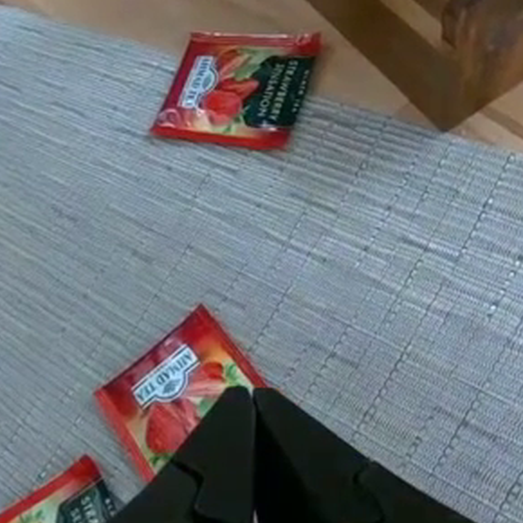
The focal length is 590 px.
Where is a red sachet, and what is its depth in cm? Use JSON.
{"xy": [154, 401], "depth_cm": 25.4}
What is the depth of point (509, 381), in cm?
21.0
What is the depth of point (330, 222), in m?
0.257
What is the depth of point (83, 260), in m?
0.298
